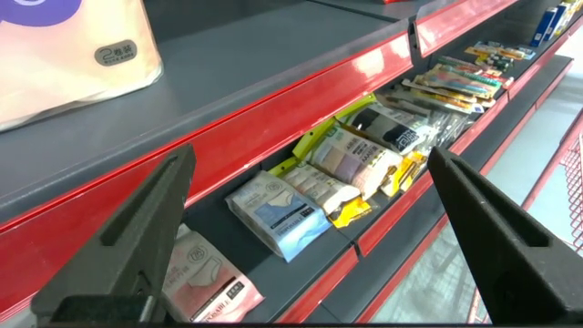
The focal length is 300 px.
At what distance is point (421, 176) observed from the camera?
0.71 meters

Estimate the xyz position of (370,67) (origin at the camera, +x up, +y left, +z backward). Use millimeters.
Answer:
(96, -77, -282)

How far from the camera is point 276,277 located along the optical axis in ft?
1.80

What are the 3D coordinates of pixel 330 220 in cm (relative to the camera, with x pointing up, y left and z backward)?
(-10.9, -8.6, -63.2)

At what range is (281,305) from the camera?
20.22 inches

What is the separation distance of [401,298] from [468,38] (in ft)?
3.62

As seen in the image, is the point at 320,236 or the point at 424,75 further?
the point at 424,75

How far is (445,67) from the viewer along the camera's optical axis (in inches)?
42.30

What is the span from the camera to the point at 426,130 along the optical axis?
0.71 m

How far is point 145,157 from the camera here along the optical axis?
0.568ft

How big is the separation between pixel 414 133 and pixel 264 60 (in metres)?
0.54

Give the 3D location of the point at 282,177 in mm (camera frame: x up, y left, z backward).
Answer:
(-19, 15, -717)

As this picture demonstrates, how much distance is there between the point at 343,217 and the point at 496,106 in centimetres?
71.0

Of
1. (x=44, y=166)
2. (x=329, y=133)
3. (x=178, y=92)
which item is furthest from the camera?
(x=329, y=133)

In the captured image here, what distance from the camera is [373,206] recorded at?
0.66 metres

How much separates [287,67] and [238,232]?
0.47 metres

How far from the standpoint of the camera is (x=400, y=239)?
39.90 inches

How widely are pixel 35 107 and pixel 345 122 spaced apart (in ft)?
2.13

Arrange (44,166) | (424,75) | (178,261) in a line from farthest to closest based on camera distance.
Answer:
(424,75)
(178,261)
(44,166)

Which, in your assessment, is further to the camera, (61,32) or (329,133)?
(329,133)

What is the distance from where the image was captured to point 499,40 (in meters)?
1.28

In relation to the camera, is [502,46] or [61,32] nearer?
[61,32]

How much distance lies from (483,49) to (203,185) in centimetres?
140.7
